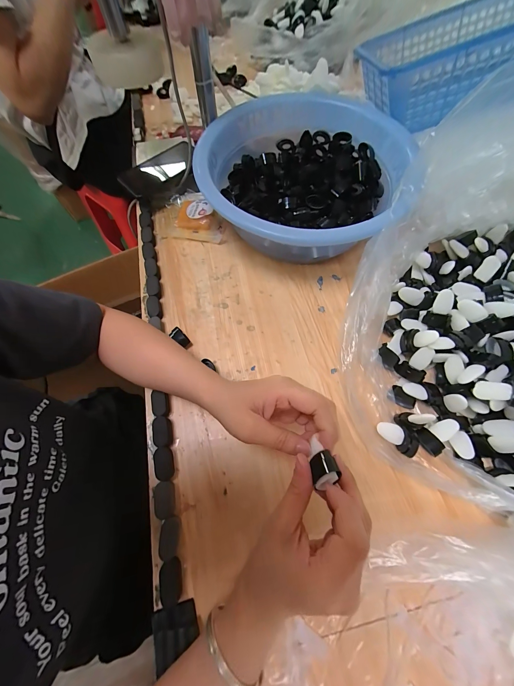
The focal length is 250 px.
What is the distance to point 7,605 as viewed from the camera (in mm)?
176

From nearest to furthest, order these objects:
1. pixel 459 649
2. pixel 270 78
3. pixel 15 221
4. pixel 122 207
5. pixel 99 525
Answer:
pixel 459 649, pixel 99 525, pixel 270 78, pixel 122 207, pixel 15 221

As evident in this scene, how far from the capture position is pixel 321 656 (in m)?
0.247

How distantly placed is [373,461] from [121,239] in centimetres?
123.2

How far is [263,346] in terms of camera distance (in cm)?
38.3

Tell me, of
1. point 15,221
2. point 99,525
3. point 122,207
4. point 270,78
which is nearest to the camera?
point 99,525

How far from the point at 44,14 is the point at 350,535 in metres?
0.905

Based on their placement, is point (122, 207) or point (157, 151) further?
point (122, 207)

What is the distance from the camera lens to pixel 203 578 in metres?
0.274

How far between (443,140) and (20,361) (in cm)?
63.2

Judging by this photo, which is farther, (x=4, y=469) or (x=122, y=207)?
(x=122, y=207)

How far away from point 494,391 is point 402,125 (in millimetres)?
459

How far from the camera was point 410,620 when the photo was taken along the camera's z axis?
25.5 centimetres

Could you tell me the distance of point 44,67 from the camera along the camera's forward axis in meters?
0.496

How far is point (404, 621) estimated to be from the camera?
255 millimetres

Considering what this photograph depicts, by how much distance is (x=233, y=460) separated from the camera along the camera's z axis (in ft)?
1.050

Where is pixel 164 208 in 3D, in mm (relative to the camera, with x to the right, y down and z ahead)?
(-183, -267, 501)

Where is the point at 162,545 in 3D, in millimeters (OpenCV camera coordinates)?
(-101, 216, 271)

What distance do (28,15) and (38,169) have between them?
0.910 metres

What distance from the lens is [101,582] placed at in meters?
0.327

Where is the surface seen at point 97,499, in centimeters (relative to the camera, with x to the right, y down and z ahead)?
(-22.9, 22.4, 36.3)

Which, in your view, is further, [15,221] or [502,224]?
[15,221]

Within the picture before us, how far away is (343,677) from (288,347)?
0.343 meters
